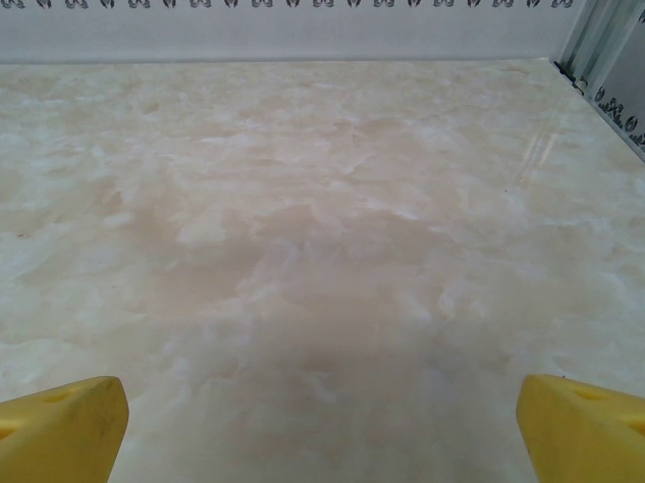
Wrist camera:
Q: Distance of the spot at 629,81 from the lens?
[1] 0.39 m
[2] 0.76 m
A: [1] 0.39 m
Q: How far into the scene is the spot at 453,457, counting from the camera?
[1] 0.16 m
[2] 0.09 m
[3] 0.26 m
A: [1] 0.16 m
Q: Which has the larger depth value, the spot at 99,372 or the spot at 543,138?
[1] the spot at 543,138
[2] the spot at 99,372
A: [1] the spot at 543,138
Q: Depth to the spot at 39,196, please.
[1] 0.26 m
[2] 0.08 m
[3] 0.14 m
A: [1] 0.26 m
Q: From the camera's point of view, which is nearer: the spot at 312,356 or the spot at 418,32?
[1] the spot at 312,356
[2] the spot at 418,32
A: [1] the spot at 312,356
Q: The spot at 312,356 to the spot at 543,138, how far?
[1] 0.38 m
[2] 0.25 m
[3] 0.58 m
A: [2] 0.25 m
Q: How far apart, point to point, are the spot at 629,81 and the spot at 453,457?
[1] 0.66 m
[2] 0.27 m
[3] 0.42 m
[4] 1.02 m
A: [3] 0.42 m
